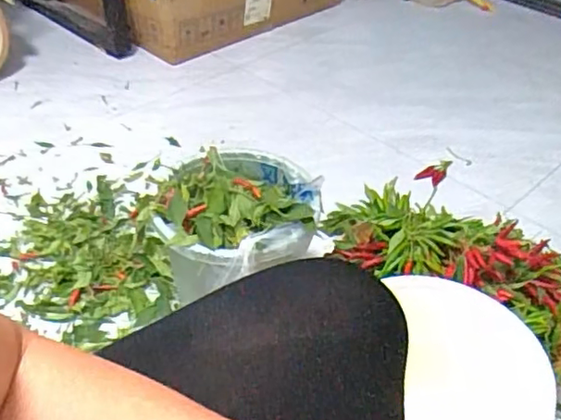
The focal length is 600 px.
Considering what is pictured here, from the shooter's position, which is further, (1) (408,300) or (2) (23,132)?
(2) (23,132)

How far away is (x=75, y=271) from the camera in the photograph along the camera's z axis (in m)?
1.01

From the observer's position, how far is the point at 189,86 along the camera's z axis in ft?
5.10

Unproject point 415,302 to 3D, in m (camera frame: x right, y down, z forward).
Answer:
(0.164, 0.114, 0.731)

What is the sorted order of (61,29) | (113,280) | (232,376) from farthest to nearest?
(61,29) → (113,280) → (232,376)

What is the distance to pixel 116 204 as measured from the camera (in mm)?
1174

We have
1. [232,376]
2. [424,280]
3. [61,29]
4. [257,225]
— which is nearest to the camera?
[232,376]

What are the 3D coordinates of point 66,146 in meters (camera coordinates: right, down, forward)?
(-0.468, -0.137, 1.331)

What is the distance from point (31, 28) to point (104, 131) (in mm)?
806

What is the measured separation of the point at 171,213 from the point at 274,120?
70.6cm

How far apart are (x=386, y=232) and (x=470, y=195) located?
44.2cm

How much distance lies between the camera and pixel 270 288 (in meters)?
0.47

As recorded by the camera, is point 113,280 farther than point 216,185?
Yes

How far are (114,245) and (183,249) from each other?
363 millimetres

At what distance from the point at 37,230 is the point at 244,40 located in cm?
93.1

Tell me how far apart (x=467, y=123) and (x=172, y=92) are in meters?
0.74

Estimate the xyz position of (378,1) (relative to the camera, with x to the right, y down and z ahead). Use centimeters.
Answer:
(35.4, -75.4, 220.8)

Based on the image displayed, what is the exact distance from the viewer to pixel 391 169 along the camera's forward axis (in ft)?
4.58

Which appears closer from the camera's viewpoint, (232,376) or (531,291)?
(232,376)

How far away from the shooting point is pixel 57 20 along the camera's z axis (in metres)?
1.87

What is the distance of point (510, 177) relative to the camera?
1.33 m

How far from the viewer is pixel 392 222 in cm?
94.9

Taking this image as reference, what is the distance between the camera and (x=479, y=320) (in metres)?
0.72
